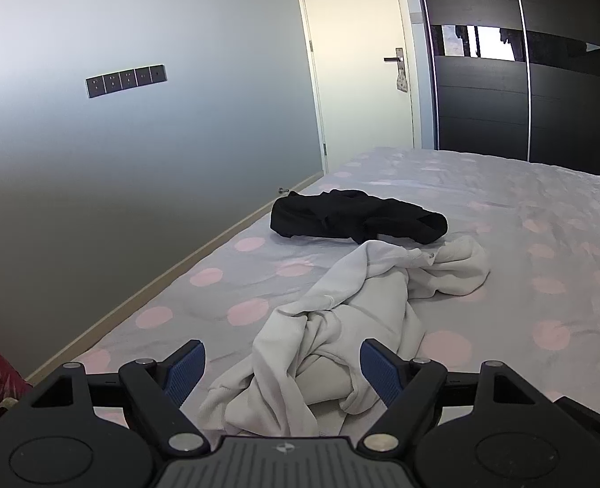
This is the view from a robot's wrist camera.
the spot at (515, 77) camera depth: 1.720 meters
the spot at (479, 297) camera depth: 0.484 meters
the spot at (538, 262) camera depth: 0.550 meters
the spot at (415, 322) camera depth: 0.422 meters
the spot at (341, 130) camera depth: 2.548 meters
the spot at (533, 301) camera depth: 0.451 meters
